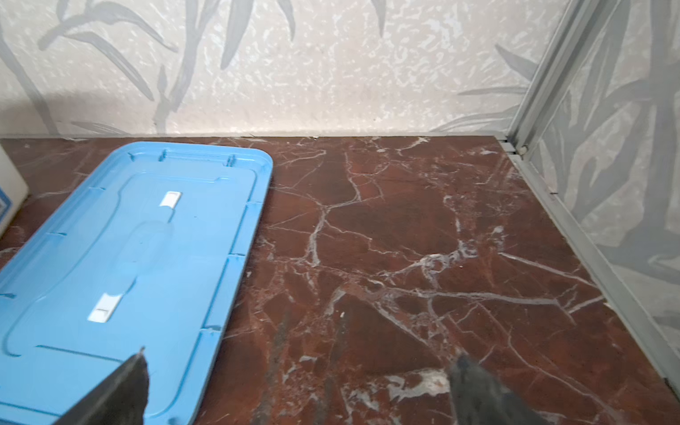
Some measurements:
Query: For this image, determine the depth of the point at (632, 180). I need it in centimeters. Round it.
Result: About 39 centimeters
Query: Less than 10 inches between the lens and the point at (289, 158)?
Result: No
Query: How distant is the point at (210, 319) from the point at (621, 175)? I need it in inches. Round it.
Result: About 19 inches
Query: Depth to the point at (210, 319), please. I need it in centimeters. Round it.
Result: About 27 centimeters
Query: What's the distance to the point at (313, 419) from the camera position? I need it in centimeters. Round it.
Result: About 24 centimeters
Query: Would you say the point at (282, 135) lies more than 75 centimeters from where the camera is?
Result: No
